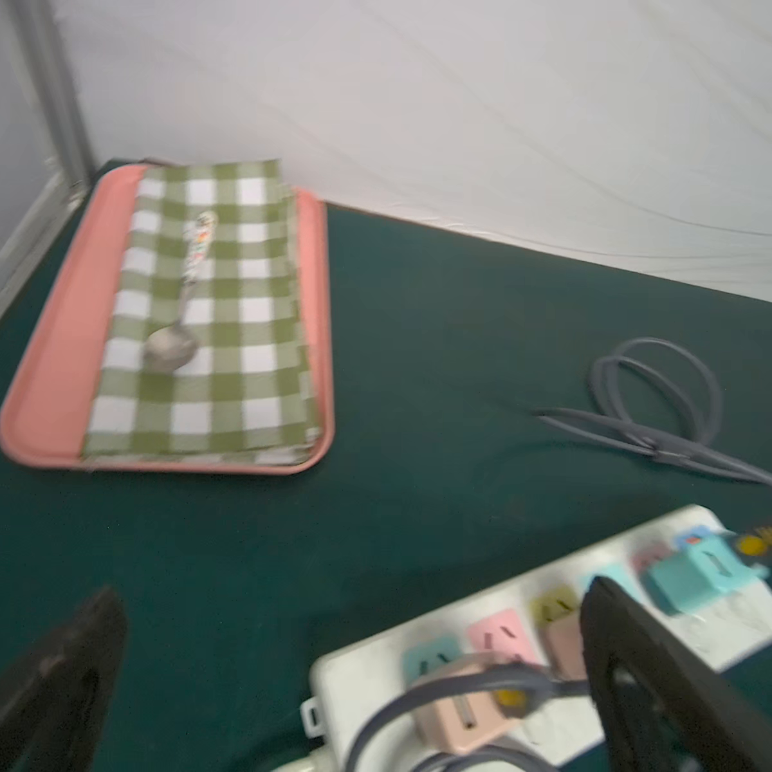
From this vantage point, how far off is the pink tray at pixel (42, 401)? In meters, please.
~0.291 m.
My fingers vs the pink tray at pixel (42, 401): how far apart, left to right? In meters, please.
Left 0.195 m.
